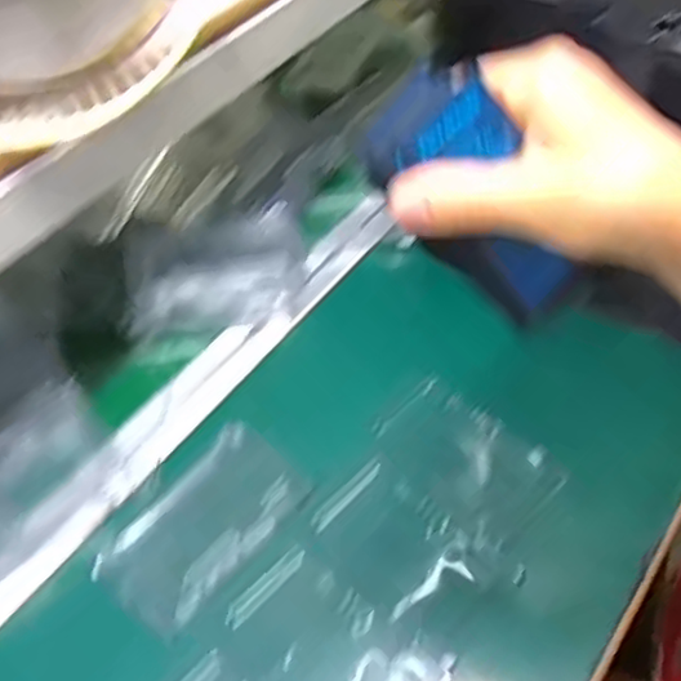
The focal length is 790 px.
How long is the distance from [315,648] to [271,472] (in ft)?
0.39

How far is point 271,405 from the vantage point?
1.801 ft

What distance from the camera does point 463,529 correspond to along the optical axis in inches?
19.45

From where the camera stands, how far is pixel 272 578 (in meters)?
0.47

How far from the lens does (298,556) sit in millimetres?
482

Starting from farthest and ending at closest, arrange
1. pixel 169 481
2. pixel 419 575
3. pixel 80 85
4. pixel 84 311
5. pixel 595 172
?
1. pixel 84 311
2. pixel 169 481
3. pixel 419 575
4. pixel 80 85
5. pixel 595 172

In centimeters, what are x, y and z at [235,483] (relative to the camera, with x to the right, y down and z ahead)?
(-6.8, 9.2, 51.5)

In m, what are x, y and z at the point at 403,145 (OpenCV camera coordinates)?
(0.024, -0.076, 0.311)

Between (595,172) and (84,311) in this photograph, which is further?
(84,311)

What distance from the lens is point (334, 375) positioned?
1.843 ft

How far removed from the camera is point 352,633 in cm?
45.1

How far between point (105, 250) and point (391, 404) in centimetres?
25.8

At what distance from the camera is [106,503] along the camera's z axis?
51.2 cm

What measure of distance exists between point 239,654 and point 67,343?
251mm

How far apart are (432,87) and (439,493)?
28.1 cm

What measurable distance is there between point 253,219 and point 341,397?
6.83 inches

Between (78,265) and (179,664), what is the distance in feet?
1.02

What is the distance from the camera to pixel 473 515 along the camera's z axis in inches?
19.69

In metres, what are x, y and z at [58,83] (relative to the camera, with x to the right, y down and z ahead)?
(-0.147, -0.134, 0.414)

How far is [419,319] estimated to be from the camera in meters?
0.57

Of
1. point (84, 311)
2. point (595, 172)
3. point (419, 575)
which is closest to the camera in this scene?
point (595, 172)

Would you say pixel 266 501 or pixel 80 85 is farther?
pixel 266 501

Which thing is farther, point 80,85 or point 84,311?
point 84,311
